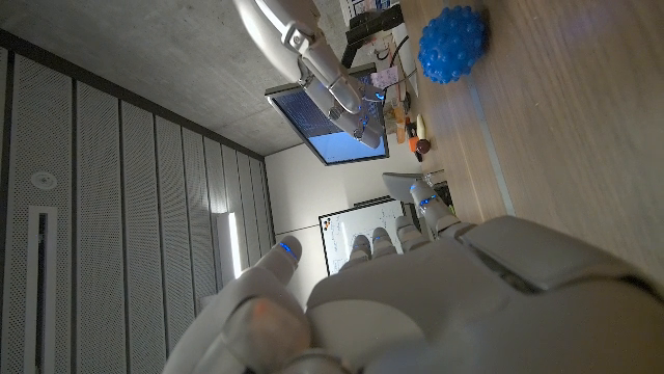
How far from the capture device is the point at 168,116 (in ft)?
5.503

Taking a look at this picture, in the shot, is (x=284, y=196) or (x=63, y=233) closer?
(x=63, y=233)

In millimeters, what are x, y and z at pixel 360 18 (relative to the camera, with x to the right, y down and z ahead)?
(100, -604, 839)

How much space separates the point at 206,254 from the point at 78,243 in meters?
0.730

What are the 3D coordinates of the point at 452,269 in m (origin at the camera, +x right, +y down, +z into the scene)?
(0.030, 0.016, 0.057)

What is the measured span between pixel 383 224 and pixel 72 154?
196.8cm

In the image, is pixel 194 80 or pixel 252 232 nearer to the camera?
pixel 194 80

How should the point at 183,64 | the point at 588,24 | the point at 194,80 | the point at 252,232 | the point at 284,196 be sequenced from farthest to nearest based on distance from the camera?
the point at 284,196
the point at 252,232
the point at 194,80
the point at 183,64
the point at 588,24

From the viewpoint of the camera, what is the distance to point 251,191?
239.7 cm

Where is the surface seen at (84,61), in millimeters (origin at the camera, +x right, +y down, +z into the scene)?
(-1308, -661, 1210)

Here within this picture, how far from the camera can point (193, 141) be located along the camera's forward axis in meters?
1.847

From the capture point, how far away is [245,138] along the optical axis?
2.280 meters

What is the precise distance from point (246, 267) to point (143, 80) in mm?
1468

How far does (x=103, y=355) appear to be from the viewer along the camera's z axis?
3.542 feet

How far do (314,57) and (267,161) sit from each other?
106.13 inches

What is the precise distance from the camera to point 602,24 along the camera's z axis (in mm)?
113

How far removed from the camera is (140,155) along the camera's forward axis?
1.439 meters

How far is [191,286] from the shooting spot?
1567 millimetres

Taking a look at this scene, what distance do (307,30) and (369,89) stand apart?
12.6 centimetres

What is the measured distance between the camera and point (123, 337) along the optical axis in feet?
3.826

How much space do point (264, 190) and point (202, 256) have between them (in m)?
1.037

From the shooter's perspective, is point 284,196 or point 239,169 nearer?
point 239,169

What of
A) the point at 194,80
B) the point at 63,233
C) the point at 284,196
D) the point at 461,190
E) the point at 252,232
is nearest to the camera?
the point at 461,190
